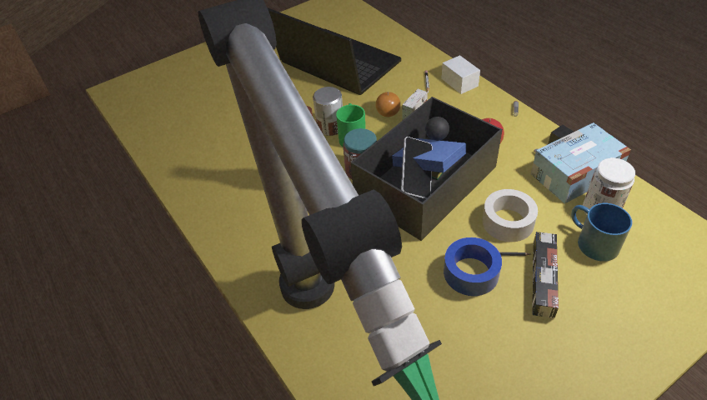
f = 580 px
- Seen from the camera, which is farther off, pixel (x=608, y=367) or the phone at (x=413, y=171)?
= phone at (x=413, y=171)
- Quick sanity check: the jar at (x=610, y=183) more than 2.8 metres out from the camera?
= No
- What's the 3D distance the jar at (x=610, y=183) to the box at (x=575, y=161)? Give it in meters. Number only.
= 0.12
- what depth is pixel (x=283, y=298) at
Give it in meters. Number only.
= 1.19
